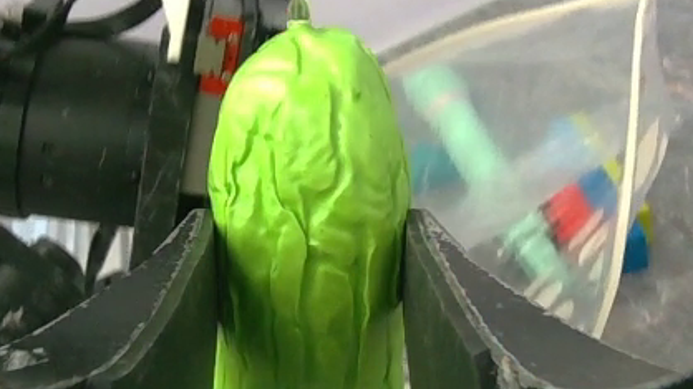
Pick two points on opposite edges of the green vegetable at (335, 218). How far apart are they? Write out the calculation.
Real span ≈ 3.5 cm
Edge pixels: (217, 221), (406, 217)
Span in pixels = √((406 - 217)² + (221 - 217)²) = 189 px
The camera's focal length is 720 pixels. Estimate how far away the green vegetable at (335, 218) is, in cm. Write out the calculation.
Depth = focal length × real span / span in pixels = 720 × 3.5 / 189 = 13.3 cm
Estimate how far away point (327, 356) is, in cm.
13.0
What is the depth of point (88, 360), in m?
0.074
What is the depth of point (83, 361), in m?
0.073
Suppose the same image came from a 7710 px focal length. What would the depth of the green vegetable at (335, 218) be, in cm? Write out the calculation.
Depth = focal length × real span / span in pixels = 7710 × 3.5 / 189 = 142.8 cm
